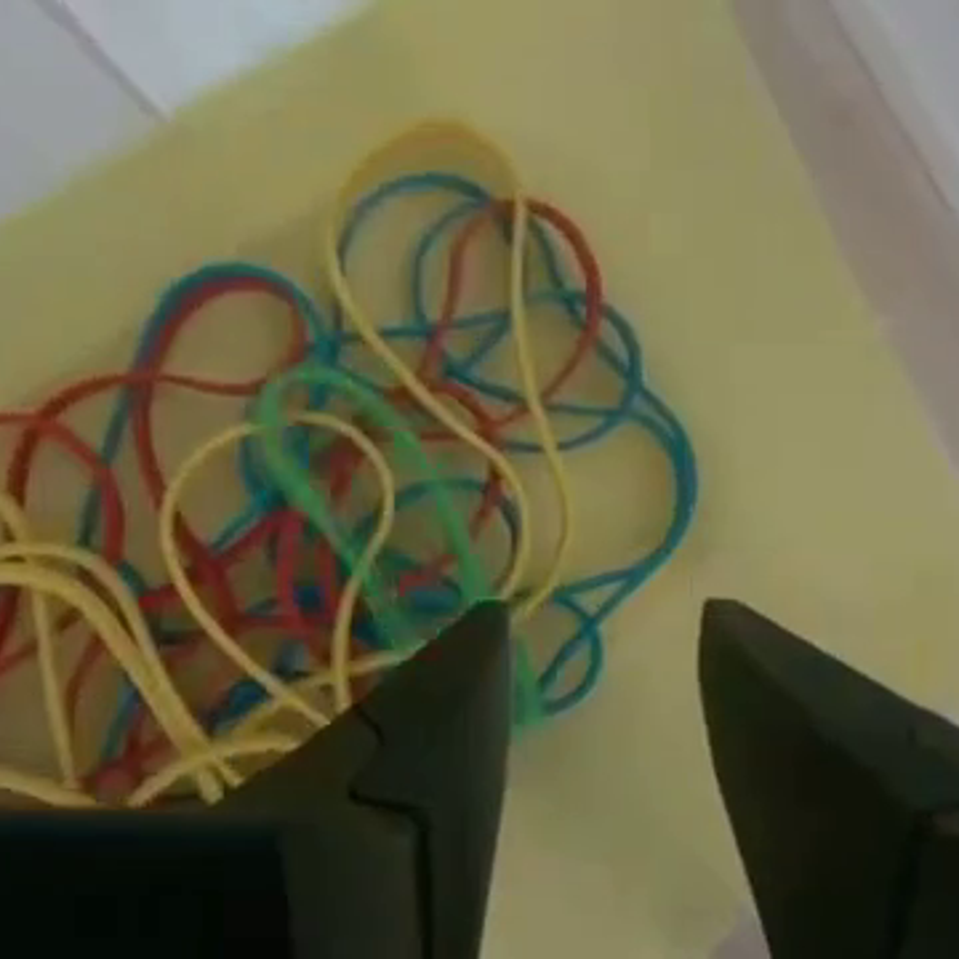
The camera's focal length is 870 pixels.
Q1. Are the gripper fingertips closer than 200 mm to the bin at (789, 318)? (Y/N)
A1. Y.

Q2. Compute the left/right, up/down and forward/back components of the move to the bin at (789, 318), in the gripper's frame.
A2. Right: 48 mm, up: 22 mm, forward: 99 mm.

